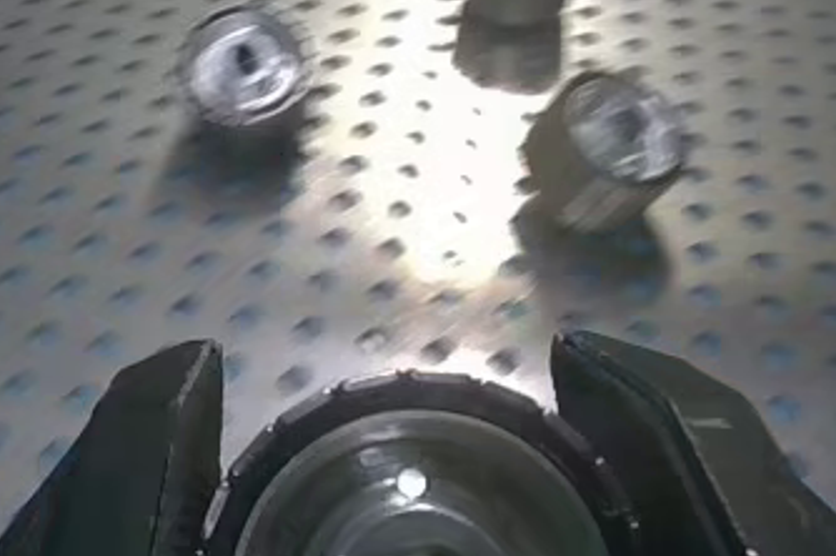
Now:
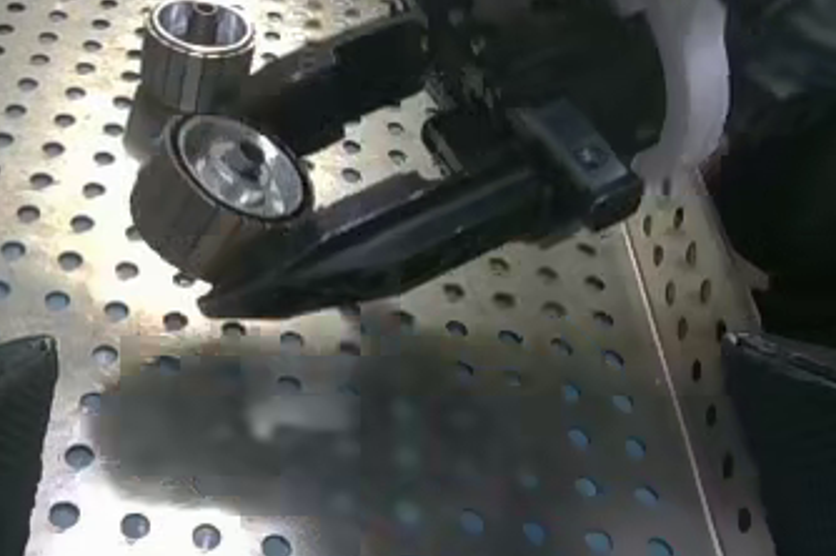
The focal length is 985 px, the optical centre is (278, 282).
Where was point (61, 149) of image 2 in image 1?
[389, 68]
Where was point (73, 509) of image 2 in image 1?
hidden
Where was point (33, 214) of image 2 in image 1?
[369, 130]
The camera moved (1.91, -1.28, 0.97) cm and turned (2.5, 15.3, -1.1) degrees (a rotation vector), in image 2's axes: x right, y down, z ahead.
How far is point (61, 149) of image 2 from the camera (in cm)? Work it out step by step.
In image 1: (389, 68)
Lens distortion: small
With the camera's turn undone = (389, 68) rotated by (-2.5, -15.3, 1.1) degrees = (128, 111)
Disparity in x = 128 - 61 = 67 px
Pixels from centre = 128 - 278 = -150 px
Depth = (focal length * move right - pixels from centre * move ahead) / disparity = (985 * 1.91 - (-150) * 0.97) / 67 = (1881.35 - (-145.5)) / 67 = 2026.85 / 67 = 30.3 cm
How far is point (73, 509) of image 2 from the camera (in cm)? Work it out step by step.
In image 1: hidden, so can't triangulate
Depth: about 20.9 cm
